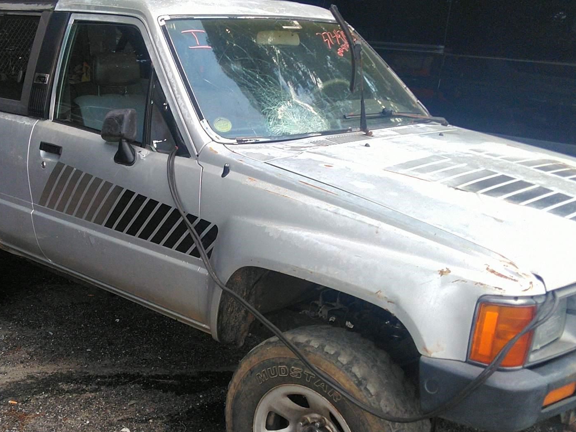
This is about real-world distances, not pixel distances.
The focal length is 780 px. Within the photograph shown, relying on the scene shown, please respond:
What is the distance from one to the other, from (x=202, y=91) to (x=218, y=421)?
5.28 feet

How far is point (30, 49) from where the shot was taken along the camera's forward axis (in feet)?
13.1

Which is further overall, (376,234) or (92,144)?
(92,144)

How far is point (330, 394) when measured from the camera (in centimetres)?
270

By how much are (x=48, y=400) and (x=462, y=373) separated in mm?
2321

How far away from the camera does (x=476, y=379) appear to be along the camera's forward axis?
241 cm

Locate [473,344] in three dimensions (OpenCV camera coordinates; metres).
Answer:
(0.57, 0.40, 2.44)

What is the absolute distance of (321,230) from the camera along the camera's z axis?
9.09 feet

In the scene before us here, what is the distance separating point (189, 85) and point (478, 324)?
5.39ft

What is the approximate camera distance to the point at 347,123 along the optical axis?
3708 millimetres

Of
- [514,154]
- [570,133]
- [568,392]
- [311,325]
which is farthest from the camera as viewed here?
[570,133]

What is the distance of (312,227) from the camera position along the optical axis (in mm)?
2794

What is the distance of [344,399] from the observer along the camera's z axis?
267cm

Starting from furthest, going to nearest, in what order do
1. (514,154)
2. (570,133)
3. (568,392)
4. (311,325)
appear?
1. (570,133)
2. (514,154)
3. (311,325)
4. (568,392)

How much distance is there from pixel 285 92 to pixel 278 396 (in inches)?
56.6

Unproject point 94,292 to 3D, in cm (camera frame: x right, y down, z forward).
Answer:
(-136, 54, 536)

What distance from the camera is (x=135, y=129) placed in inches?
128

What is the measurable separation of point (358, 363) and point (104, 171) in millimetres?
1556

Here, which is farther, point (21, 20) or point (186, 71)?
point (21, 20)

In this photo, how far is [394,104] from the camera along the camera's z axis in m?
4.15

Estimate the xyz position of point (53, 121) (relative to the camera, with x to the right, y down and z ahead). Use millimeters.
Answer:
(-1164, -467, 3806)

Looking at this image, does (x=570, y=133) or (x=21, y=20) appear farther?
(x=570, y=133)

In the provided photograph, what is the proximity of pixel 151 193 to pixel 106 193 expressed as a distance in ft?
1.03
